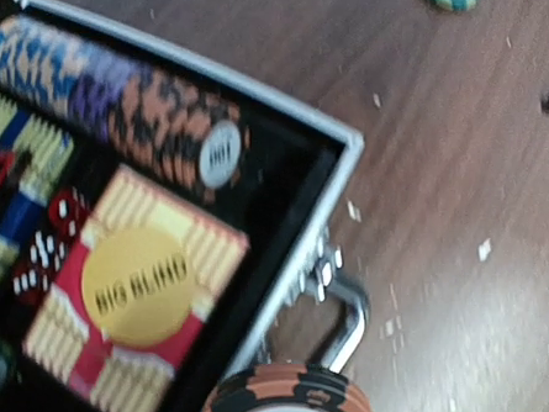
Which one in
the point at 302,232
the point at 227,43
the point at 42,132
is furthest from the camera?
the point at 227,43

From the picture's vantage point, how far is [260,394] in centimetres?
7.5

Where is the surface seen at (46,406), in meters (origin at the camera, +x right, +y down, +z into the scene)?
(-0.110, 0.093, 0.162)

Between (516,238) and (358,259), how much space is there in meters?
0.085

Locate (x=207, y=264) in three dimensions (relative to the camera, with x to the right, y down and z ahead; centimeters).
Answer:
(-2.6, 2.3, 15.8)

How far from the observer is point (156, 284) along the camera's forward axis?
0.154 metres

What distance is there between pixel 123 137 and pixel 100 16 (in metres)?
0.118

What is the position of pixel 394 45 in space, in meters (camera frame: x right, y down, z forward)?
(0.066, -0.090, 0.214)

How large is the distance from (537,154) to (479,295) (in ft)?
0.287

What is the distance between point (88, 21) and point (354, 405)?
0.204 metres

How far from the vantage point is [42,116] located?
181 millimetres

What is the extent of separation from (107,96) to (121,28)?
4.8 cm

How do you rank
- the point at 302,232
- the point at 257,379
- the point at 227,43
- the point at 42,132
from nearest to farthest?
the point at 257,379 < the point at 302,232 < the point at 42,132 < the point at 227,43

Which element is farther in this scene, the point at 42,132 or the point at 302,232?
the point at 42,132

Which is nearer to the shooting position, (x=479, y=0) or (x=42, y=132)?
(x=42, y=132)

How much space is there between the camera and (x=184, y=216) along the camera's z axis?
16.3 centimetres

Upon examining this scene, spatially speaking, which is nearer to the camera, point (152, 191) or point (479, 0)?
point (152, 191)

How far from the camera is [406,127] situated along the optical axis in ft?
0.657

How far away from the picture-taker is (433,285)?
180mm

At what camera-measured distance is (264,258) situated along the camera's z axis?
0.145m

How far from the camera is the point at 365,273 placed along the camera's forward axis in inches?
7.17

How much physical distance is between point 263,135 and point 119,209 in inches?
2.69

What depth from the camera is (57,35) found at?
0.560ft
